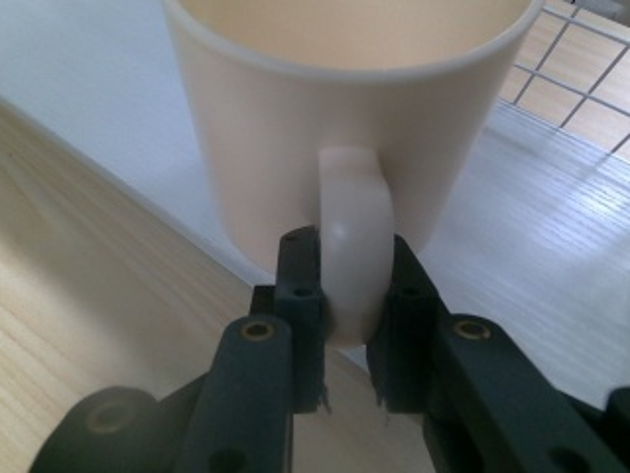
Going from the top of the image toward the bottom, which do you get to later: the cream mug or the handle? the handle
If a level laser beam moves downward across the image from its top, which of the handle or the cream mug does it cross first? the cream mug
